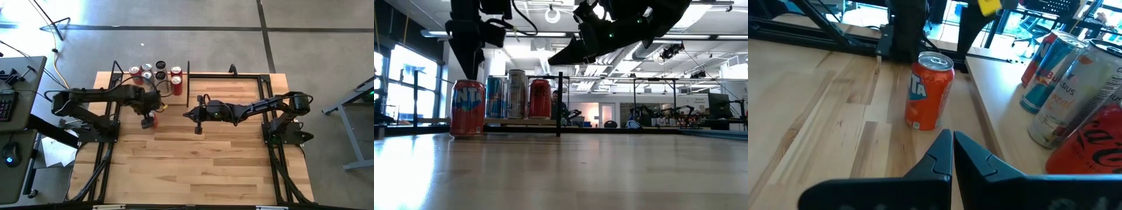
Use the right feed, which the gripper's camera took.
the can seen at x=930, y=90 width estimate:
0.058 meters
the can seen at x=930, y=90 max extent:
0.132 meters
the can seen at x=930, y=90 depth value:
0.269 meters
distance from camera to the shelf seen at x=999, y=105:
0.359 meters
